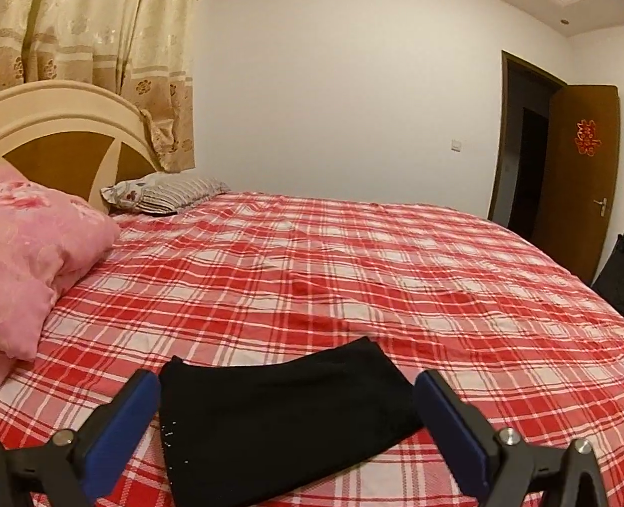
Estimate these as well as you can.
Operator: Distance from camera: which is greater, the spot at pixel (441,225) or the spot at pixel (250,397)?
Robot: the spot at pixel (441,225)
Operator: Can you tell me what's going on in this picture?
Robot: A gripper is poised over a bed with a checked cover, where a piece of black fabric lies between its fingers, with pillows or bedding to the left and an open door in the background.
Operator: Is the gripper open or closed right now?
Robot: The gripper is open, with its two fingers spread wide apart.
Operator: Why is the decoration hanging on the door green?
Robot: The decoration on the door is actually red, not green.
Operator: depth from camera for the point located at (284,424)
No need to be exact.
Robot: 0.3 m
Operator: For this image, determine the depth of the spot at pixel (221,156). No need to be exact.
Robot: 2.3 m
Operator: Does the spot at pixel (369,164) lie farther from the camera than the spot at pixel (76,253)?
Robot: yes
